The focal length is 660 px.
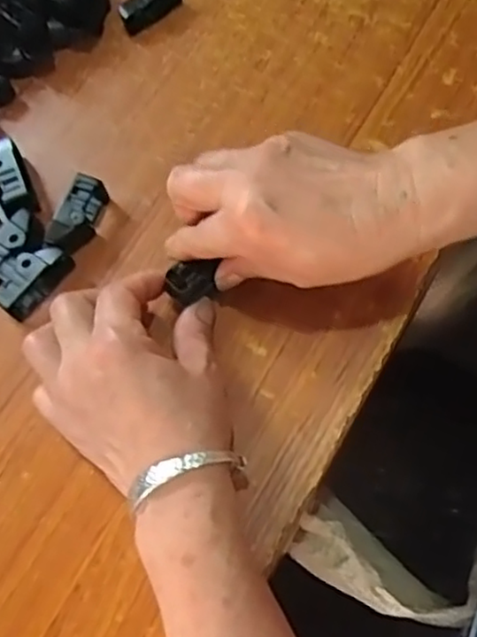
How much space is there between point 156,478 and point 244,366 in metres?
0.096

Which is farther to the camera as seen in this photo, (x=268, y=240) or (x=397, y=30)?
(x=397, y=30)

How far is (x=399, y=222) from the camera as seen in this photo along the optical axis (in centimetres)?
31.7

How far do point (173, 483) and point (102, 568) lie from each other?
8.1 centimetres

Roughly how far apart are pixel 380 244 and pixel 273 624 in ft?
0.606

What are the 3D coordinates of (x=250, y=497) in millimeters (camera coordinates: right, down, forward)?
(7, 99, 366)

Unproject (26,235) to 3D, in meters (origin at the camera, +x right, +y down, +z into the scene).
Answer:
(-0.128, -0.050, 0.419)

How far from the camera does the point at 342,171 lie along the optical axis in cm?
32.8

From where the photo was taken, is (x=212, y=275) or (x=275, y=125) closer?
(x=212, y=275)

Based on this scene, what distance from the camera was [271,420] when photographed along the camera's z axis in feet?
1.253

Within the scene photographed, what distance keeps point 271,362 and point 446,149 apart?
0.154m

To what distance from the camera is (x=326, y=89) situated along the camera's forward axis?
1.499 feet

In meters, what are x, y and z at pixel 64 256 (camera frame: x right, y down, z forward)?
(-0.107, -0.038, 0.424)

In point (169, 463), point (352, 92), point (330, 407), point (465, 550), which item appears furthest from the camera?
point (465, 550)

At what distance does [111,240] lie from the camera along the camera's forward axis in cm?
43.9

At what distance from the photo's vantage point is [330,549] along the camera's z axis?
16.84 inches

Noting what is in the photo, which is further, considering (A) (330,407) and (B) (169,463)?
(A) (330,407)

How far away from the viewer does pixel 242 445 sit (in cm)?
37.9

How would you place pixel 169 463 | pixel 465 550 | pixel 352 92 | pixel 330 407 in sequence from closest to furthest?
pixel 169 463 → pixel 330 407 → pixel 352 92 → pixel 465 550

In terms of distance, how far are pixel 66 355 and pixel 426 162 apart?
209 mm

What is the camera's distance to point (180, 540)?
12.17 inches

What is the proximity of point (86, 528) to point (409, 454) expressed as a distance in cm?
37.4

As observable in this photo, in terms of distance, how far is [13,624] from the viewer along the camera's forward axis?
1.174ft
